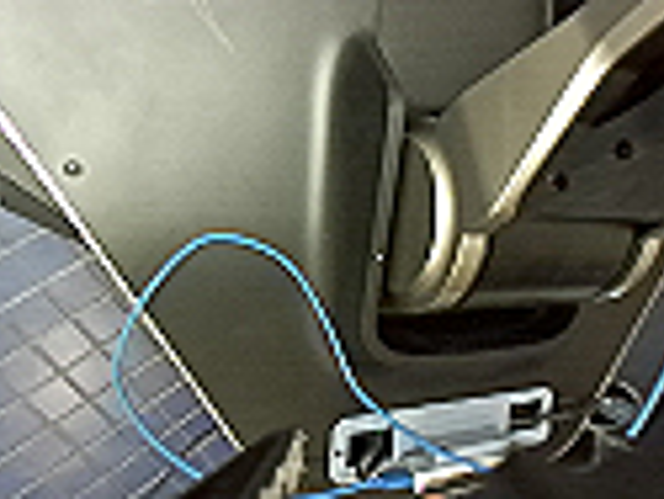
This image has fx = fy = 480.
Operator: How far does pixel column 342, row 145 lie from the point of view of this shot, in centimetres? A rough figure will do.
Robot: 31 centimetres
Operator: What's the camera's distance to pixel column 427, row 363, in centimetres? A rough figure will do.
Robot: 34 centimetres
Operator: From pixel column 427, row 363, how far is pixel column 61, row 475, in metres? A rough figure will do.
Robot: 0.54 metres
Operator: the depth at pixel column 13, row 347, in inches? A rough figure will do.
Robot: 22 inches
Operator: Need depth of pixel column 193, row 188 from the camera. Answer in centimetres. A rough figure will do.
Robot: 29 centimetres
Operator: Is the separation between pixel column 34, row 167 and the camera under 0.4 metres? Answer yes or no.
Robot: Yes
